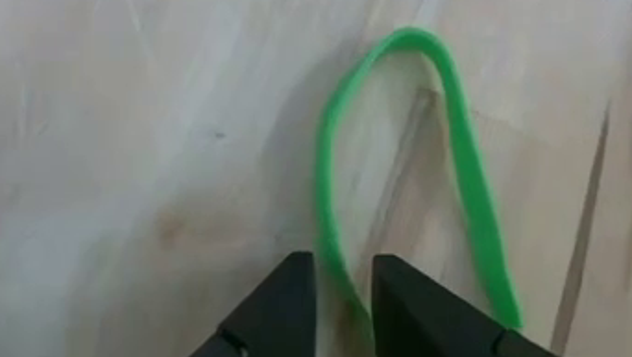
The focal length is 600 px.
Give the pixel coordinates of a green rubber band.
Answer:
[422, 148]

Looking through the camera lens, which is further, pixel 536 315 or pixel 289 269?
pixel 536 315

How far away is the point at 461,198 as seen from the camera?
0.123 metres

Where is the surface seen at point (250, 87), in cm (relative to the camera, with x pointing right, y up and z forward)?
(-1.3, 1.7, 11.5)

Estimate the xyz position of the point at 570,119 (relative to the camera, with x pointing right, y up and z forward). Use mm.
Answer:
(56, 13, 133)

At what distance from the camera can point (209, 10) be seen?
116 mm

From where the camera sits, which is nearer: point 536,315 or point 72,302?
point 72,302

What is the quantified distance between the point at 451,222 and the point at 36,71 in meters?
0.083

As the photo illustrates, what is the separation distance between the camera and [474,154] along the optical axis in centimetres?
12.5

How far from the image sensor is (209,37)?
115 millimetres

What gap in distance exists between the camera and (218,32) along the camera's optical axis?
116 millimetres

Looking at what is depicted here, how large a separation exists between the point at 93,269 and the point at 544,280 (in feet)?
0.288

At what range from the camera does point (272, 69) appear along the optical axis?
0.117m

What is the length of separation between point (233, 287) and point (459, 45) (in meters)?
0.069

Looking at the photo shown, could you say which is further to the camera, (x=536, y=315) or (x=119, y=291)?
(x=536, y=315)

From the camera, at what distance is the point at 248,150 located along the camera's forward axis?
0.113 m

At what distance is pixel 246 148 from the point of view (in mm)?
113

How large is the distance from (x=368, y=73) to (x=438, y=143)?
20mm
